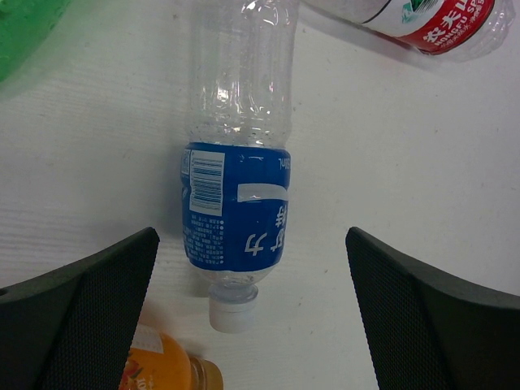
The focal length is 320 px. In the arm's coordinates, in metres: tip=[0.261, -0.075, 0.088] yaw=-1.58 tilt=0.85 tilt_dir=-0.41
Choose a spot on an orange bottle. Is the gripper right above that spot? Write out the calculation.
Orange bottle: at (159, 365)
Going straight down, the gripper lands at: (231, 240)
Error right in the image ~ -0.036 m
Error up in the image ~ -0.068 m
Image right, in the arm's axes = (cos(yaw), sin(yaw)) = (cos(-1.58), sin(-1.58)) = (-0.009, -1.000)
Image up, in the arm's axes = (-sin(yaw), cos(yaw)) = (1.000, -0.009)
Move = error right * image right + error up * image up = -0.036 * (-0.009, -1.000) + (-0.068) * (1.000, -0.009) = (-0.068, 0.037) m
New position = tip + move = (0.261, -0.075) + (-0.068, 0.037) = (0.193, -0.038) m
Length of the move = sqrt((-0.068)**2 + 0.037**2) = 0.077 m
Lined up (within 0.02 m)? 0.077 >= 0.02, so no
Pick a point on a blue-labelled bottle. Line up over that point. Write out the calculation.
Blue-labelled bottle: at (236, 174)
Going straight down, the gripper lands at: (231, 240)
Error right in the image ~ 0.002 m
Error up in the image ~ 0.035 m
Image right, in the arm's axes = (cos(yaw), sin(yaw)) = (cos(-1.58), sin(-1.58)) = (-0.009, -1.000)
Image up, in the arm's axes = (-sin(yaw), cos(yaw)) = (1.000, -0.009)
Move = error right * image right + error up * image up = 0.002 * (-0.009, -1.000) + 0.035 * (1.000, -0.009) = (0.035, -0.002) m
New position = tip + move = (0.261, -0.075) + (0.035, -0.002) = (0.296, -0.077) m
Length of the move = sqrt(0.035**2 + (-0.002)**2) = 0.035 m
Lined up already (within 0.02 m)? 0.035 >= 0.02, so no
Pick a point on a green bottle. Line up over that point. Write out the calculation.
Green bottle: at (28, 20)
Going straight down, the gripper lands at: (231, 240)
Error right in the image ~ -0.090 m
Error up in the image ~ 0.104 m
Image right, in the arm's axes = (cos(yaw), sin(yaw)) = (cos(-1.58), sin(-1.58)) = (-0.009, -1.000)
Image up, in the arm's axes = (-sin(yaw), cos(yaw)) = (1.000, -0.009)
Move = error right * image right + error up * image up = -0.090 * (-0.009, -1.000) + 0.104 * (1.000, -0.009) = (0.105, 0.089) m
New position = tip + move = (0.261, -0.075) + (0.105, 0.089) = (0.366, 0.014) m
Length of the move = sqrt(0.105**2 + 0.089**2) = 0.138 m
Lined up already (within 0.02 m)? 0.138 >= 0.02, so no
